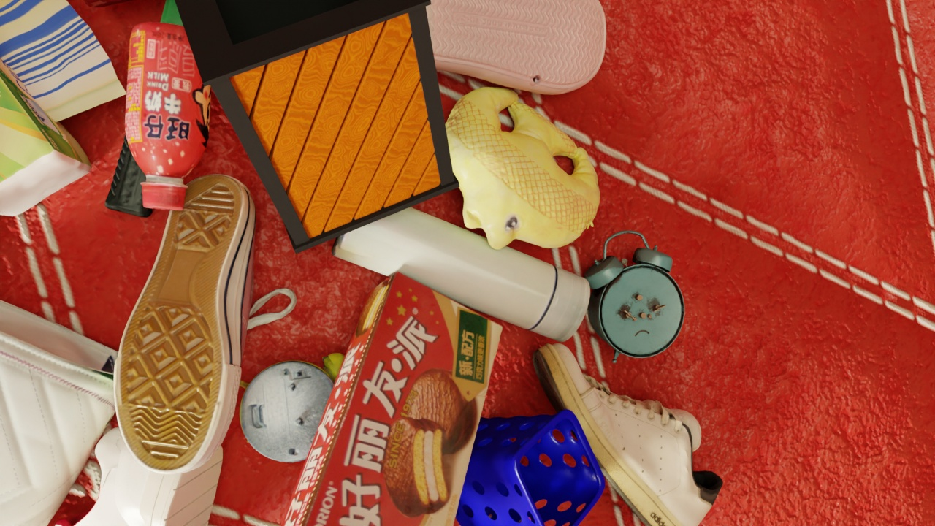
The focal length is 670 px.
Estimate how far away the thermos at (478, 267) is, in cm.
60.4
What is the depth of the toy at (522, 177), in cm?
61.0
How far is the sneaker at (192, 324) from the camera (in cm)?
54.5
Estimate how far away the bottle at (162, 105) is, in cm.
52.2
